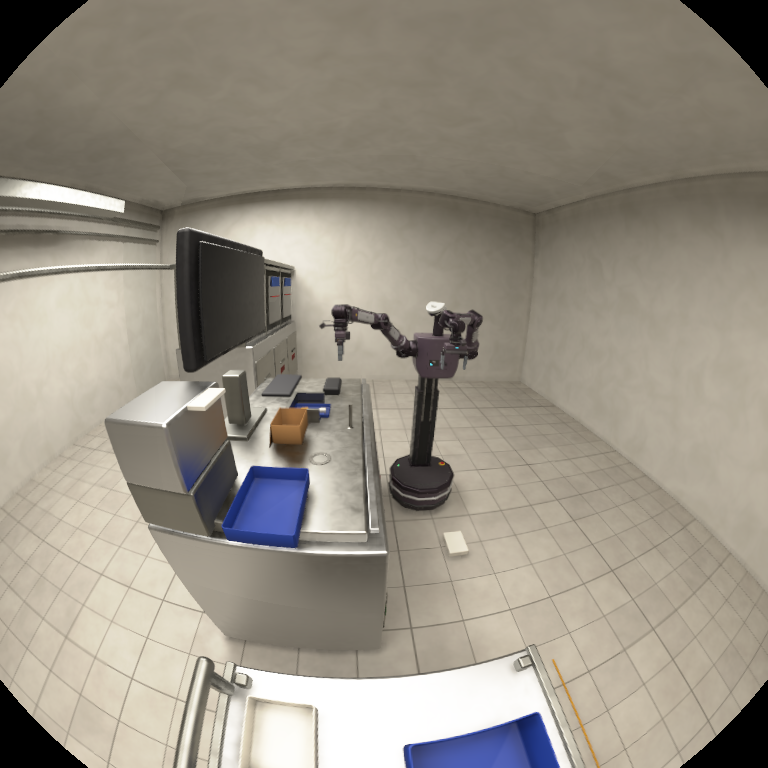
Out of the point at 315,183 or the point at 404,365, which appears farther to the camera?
the point at 404,365

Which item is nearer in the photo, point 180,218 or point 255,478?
point 255,478

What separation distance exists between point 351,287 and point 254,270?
353.5cm

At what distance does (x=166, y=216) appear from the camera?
381.1 cm

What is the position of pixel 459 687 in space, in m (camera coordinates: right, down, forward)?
(0.168, 0.676, 0.380)

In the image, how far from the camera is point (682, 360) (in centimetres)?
189.3

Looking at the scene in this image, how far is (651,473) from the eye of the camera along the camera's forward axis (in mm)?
2236

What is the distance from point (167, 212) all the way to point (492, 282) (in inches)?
249.14

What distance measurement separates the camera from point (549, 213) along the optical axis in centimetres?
399.1

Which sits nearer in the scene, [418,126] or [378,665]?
[378,665]

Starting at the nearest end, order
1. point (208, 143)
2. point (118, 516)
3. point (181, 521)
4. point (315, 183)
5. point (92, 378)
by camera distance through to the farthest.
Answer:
1. point (181, 521)
2. point (118, 516)
3. point (208, 143)
4. point (92, 378)
5. point (315, 183)

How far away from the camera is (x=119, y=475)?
2008 mm

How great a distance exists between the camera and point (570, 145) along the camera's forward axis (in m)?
1.810

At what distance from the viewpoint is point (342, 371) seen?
5.146m

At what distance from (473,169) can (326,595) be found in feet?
14.618

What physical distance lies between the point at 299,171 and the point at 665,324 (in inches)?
199.73

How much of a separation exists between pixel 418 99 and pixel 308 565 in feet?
10.298

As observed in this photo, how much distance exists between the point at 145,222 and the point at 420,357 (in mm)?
5414

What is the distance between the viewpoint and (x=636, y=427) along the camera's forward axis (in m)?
2.565

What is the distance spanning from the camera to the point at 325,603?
0.849m

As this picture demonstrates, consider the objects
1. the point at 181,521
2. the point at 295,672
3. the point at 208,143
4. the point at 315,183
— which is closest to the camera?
the point at 181,521

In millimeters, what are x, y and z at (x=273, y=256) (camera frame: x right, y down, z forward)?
(-1867, -2154, 4372)

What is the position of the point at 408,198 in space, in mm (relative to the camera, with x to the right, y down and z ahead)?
(413, -3130, 4234)
